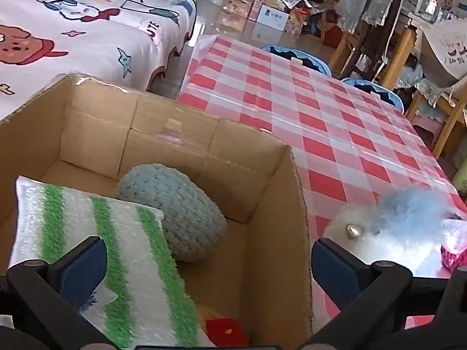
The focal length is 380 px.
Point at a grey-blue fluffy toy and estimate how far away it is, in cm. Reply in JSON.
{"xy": [193, 223], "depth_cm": 26.6}
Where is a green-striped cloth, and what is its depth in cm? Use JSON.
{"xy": [145, 305], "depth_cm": 14.4}
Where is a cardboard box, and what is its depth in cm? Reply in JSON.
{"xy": [83, 131], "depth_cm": 33.6}
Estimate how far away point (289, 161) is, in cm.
29.7
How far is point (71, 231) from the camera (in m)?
0.172
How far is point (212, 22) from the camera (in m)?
3.651
